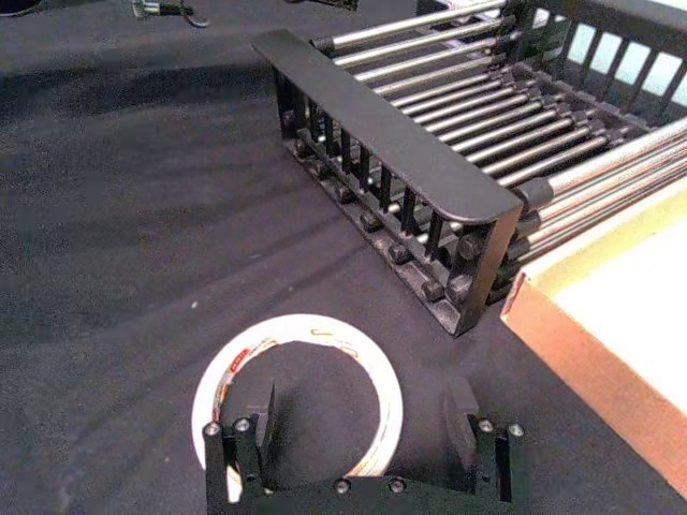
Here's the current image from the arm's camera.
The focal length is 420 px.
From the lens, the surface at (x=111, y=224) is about 288mm away.
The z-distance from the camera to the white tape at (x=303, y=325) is 219mm.
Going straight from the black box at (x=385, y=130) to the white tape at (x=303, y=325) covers 105mm.
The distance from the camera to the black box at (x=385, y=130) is 194mm.
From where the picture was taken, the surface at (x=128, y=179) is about 322mm away.
